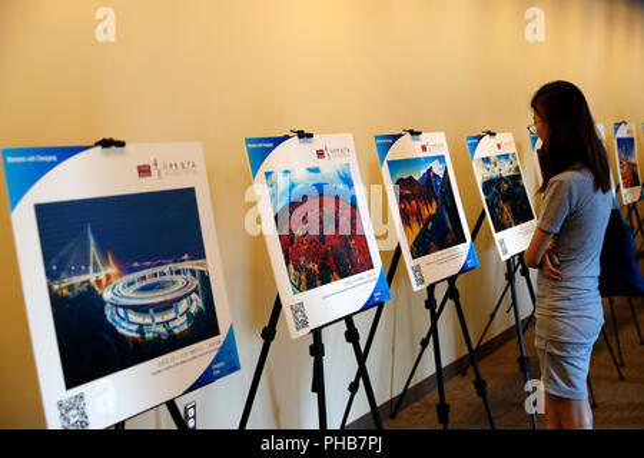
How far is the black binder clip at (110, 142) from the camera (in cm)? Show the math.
Edge pixels: (93, 143), (126, 142)
Physical span ≈ 9.0 cm
Span in the image = √((126 - 93)² + (143 - 142)²) = 33 px
Focal length ≈ 590 px
Distance from the camera = focal length × physical span / span in the image = 590 × 9.0 / 33 = 160.9 cm
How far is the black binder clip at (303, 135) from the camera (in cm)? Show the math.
Edge pixels: (291, 134), (313, 134)
Physical span ≈ 8.4 cm
Span in the image = 313 - 291 = 22 px
Distance from the camera = focal length × physical span / span in the image = 590 × 8.4 / 22 = 225.3 cm
